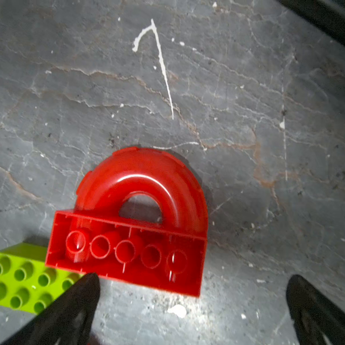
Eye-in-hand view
<question>How should the jaws travel relative to themselves to get to the red arch seen at (138, 209)?
Options: 38 mm to the right, 3 mm up, 52 mm forward | 38 mm to the left, 3 mm up, 52 mm forward</question>
<answer>38 mm to the left, 3 mm up, 52 mm forward</answer>
<question>What about the green brick seen at (19, 277), within 270 mm of the jaw tips?
Options: Yes | No</question>
<answer>Yes</answer>
